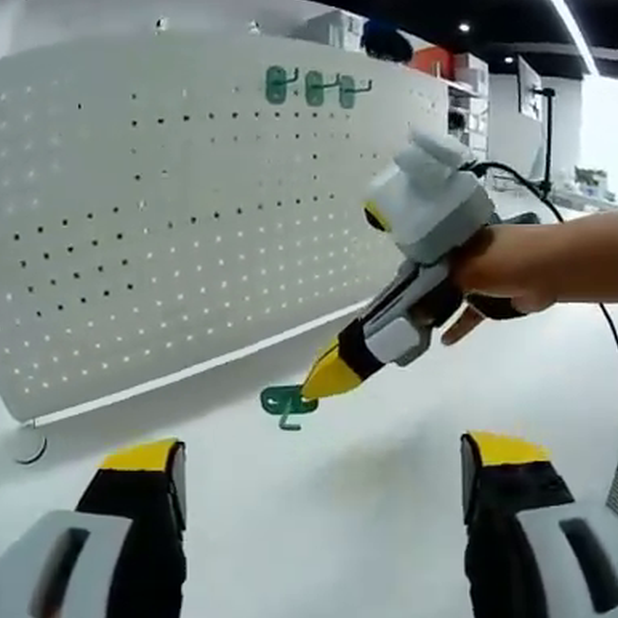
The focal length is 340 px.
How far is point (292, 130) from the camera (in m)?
0.354
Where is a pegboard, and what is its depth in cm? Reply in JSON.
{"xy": [146, 220], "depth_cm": 29.2}
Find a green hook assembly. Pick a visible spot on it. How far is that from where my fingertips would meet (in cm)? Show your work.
Where the fingertips would meet: at (311, 413), depth ≈ 12.4 cm
Green hook assembly: at (282, 402), depth ≈ 24.4 cm
Forward = object depth - fingertip depth = 24.4 - 12.4 = 12.0 cm
Right of the fingertips ≈ -2.4 cm
Down from the fingertips ≈ 4.0 cm
Distance = √(forward² + right² + down²) = √(12.0² + (-2.4)² + 4.0²) = 12.9 cm
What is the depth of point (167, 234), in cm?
31.0
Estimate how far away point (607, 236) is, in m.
0.165
